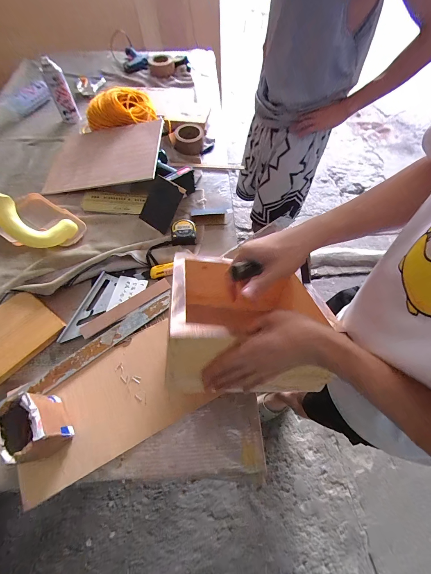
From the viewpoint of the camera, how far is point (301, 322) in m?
0.297

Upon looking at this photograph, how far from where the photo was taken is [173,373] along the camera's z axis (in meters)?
0.345

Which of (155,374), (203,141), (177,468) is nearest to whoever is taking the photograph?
(177,468)

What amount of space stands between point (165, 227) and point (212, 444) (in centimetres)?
54.2

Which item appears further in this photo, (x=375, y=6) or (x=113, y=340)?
(x=375, y=6)

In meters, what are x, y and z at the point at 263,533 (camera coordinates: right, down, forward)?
(0.182, 0.939, 0.946)

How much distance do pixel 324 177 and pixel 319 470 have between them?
6.676 ft

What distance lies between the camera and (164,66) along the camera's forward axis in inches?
47.15

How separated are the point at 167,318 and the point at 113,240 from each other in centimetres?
27.6

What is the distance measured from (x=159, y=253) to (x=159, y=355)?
25.6 cm

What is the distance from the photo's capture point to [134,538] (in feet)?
3.107

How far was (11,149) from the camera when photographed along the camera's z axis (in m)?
0.858

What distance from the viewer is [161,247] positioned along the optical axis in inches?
25.58

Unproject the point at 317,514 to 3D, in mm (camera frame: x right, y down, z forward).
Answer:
(404, 903, 985)

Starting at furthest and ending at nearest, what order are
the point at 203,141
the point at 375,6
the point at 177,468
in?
the point at 203,141
the point at 375,6
the point at 177,468

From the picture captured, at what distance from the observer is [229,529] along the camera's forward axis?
0.952 metres

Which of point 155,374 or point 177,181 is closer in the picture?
point 155,374

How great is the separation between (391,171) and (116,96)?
2.313 meters

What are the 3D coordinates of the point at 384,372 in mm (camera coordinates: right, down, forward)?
(174, 88, 255)

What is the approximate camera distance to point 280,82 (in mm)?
743

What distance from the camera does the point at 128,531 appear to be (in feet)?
3.137

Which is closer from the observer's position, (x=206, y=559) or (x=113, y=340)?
(x=113, y=340)

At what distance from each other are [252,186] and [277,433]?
3.582 ft
